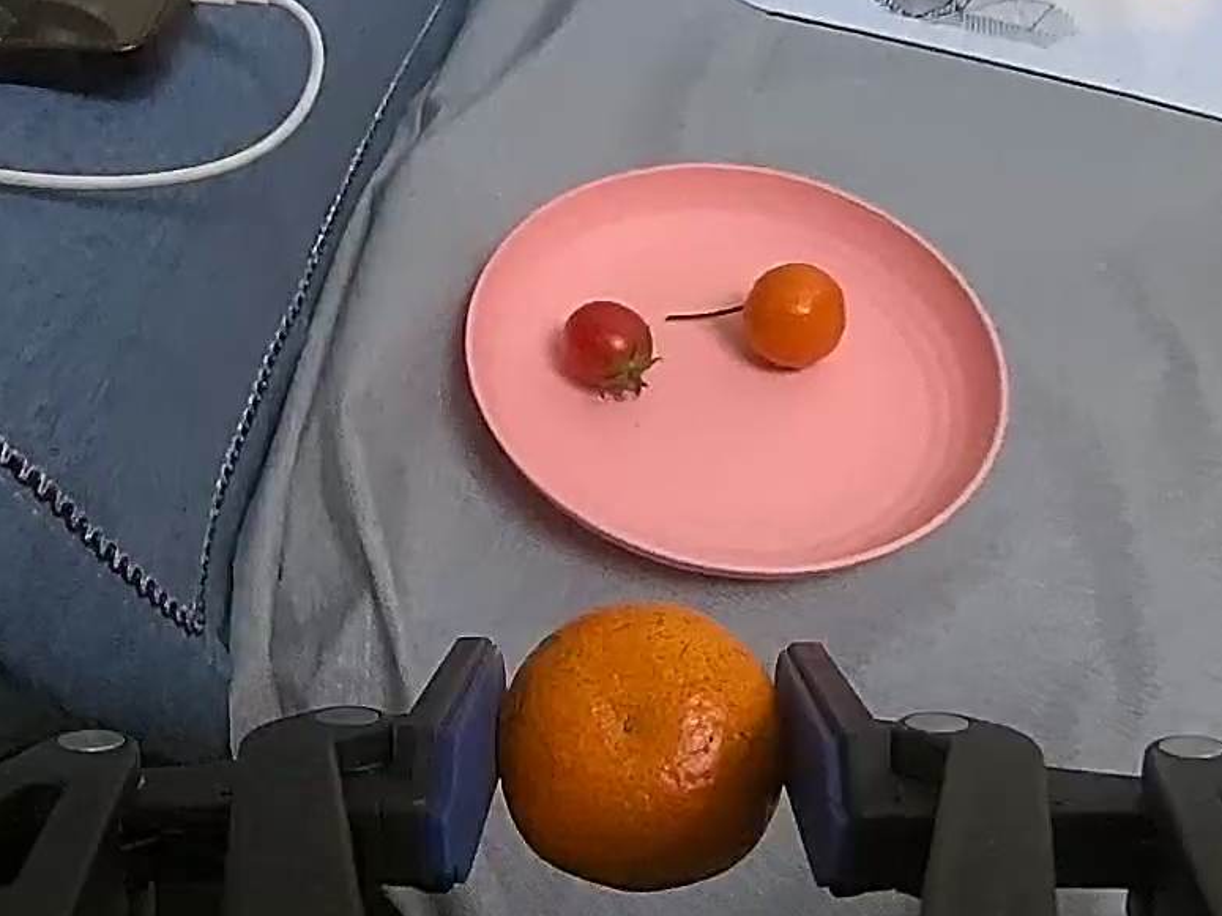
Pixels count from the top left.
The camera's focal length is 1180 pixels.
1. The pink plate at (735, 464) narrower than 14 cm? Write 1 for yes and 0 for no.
0
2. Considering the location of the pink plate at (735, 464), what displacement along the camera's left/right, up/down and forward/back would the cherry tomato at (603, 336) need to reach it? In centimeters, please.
right: 4.7 cm; down: 4.6 cm; back: 0.4 cm
